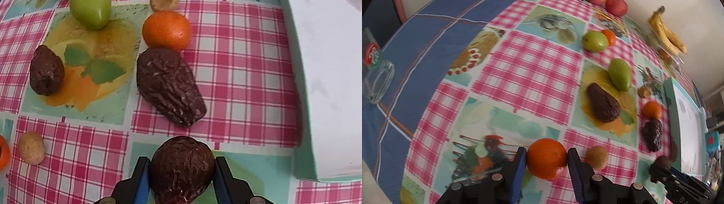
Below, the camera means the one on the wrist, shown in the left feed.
object width the dark wrinkled avocado near column 181, row 176 - 1.5in.
lens-to-teal tray near column 304, row 113 distance - 4.4in.
the smaller dark avocado near column 47, row 75 depth (from camera) - 5.4in.
